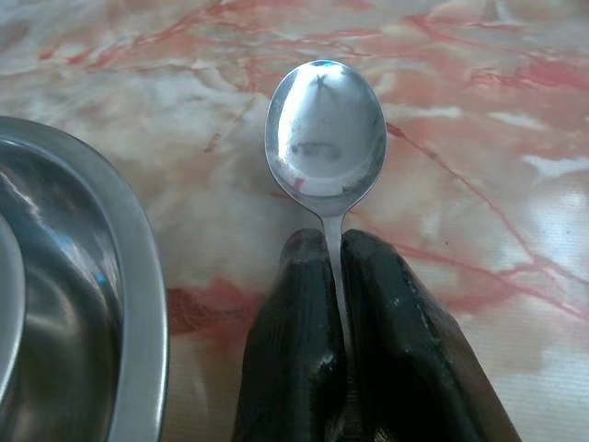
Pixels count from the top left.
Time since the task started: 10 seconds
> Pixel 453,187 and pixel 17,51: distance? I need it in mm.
278
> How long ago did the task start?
The task started 10 seconds ago.
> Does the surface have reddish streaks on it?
Yes, it does
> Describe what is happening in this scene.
Two black gripper fingers are around the handle of a shiny spoon, with its bowl pointing away from the camera. Part of a shiny metal container is also in view, and everything is above or on a marble-patterned surface.
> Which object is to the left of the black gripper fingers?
A round metal dish
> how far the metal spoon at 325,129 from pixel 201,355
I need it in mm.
87
